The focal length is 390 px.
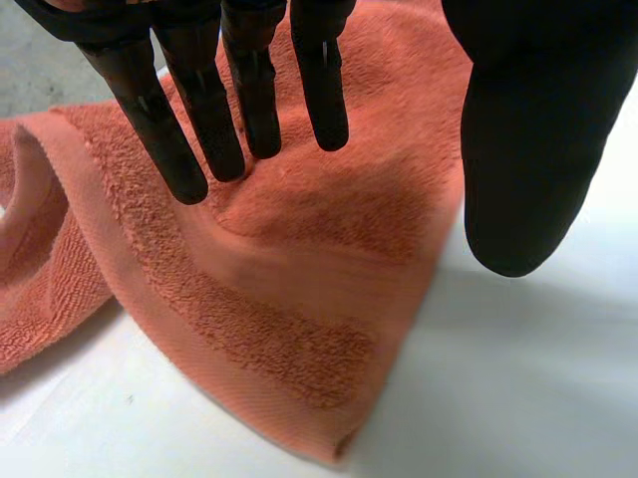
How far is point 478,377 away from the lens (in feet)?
0.60

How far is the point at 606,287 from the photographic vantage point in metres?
0.19

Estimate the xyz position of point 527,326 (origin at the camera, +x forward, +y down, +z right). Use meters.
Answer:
(0.191, 0.041, 0.102)

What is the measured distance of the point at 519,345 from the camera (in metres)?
0.19

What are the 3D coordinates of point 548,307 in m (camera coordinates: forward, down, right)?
(0.194, 0.032, 0.114)

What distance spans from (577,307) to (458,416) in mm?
81

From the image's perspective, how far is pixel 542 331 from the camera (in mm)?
189

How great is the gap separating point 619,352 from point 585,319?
19 millimetres

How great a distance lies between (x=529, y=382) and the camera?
0.585ft

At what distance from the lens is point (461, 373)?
0.19 m

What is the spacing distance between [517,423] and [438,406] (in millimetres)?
34

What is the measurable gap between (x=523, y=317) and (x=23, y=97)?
74.7 centimetres

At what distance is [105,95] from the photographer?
69.3cm

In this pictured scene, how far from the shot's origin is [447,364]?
189mm

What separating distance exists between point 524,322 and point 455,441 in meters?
0.07

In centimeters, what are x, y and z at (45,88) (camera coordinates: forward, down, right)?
(62.5, -24.9, -44.3)

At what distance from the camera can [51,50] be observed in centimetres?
62.7
